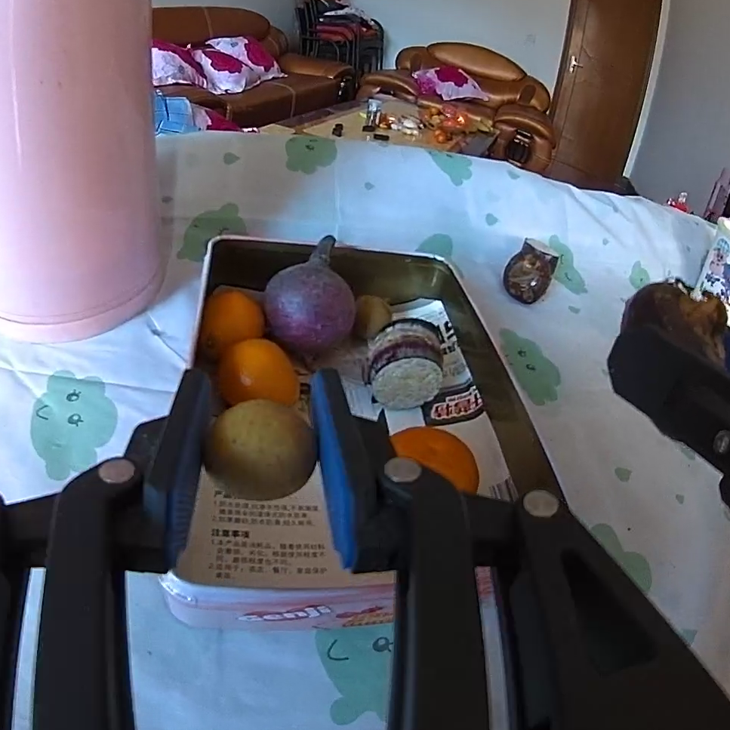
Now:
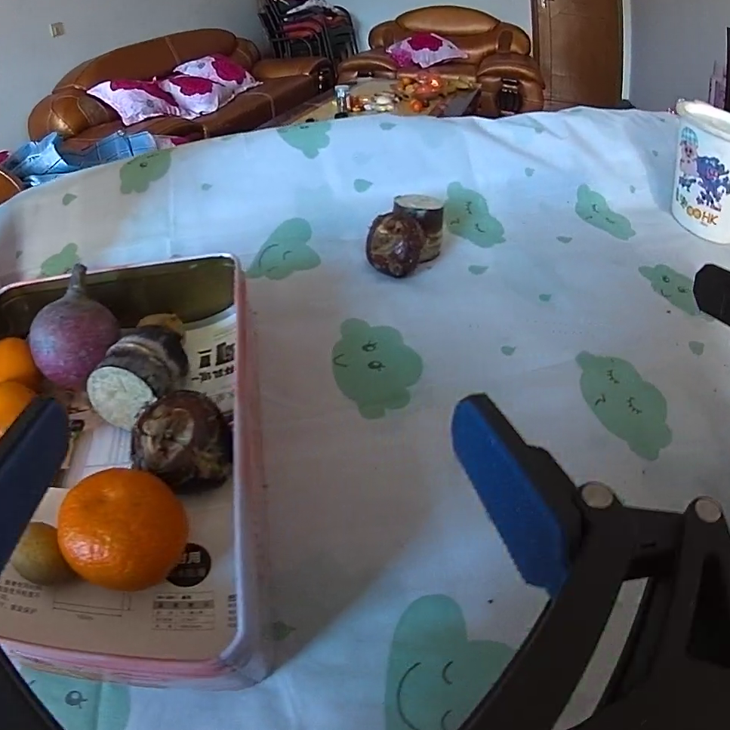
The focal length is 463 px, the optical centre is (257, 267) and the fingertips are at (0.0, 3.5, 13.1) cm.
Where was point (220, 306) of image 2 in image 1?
[412, 296]
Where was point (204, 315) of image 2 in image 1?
[397, 302]
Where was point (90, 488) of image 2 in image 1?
[414, 440]
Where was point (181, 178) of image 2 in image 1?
[346, 172]
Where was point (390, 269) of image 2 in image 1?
[524, 296]
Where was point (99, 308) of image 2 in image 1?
[341, 280]
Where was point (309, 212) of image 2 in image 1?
[452, 231]
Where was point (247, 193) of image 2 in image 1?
[404, 201]
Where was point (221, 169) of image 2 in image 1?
[383, 174]
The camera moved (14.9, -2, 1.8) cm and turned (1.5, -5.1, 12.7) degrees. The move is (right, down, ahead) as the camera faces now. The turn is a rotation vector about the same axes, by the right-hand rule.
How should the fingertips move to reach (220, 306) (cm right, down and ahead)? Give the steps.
Match in image 1: (412, 296)
Lens distortion: small
Corrected for the turn = (412, 296) rotated by (-1.5, 5.1, -12.7) degrees = (463, 269)
Parallax in x = 463 − 220 = 243 px
Pixels from centre = 463 − 257 = 206 px
Depth = (focal length × move right − pixels from centre × move ahead) ÷ parallax = (463 × 14.9 − 206 × 1.8) ÷ 243 = (6898.7 − 370.8) ÷ 243 = 6527.9 ÷ 243 = 26.9 cm
Right of the camera = (x − centre x) × depth ÷ focal length = (220 − 257) × 26.9 ÷ 463 = -2.1 cm
Down from the camera = (y − centre y) × depth ÷ focal length = (306 − 267) × 26.9 ÷ 463 = 2.3 cm
Offset = (right, down, depth) − fingertips = (-2.1, 2.3, 26.9) − (0.0, 3.5, 13.1) = (-2.1, -1.2, 13.8) cm
Between the fingers? no
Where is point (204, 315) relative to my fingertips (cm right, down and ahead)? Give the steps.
Match in image 1: (397, 302)
Lens distortion: small
Corrected for the turn = (397, 302) rotated by (-1.5, 5.1, -12.7) degrees = (449, 278)
Parallax in x = 449 − 204 = 245 px
Pixels from centre = 449 − 257 = 192 px
Depth = (focal length × move right − pixels from centre × move ahead) ÷ parallax = (463 × 14.9 − 192 × 1.8) ÷ 245 = (6898.7 − 345.6) ÷ 245 = 6553.1 ÷ 245 = 26.7 cm
Right of the camera = (x − centre x) × depth ÷ focal length = (204 − 257) × 26.7 ÷ 463 = -3.1 cm
Down from the camera = (y − centre y) × depth ÷ focal length = (315 − 267) × 26.7 ÷ 463 = 2.8 cm
Offset = (right, down, depth) − fingertips = (-3.1, 2.8, 26.7) − (0.0, 3.5, 13.1) = (-3.1, -0.7, 13.6) cm
Between the fingers? no
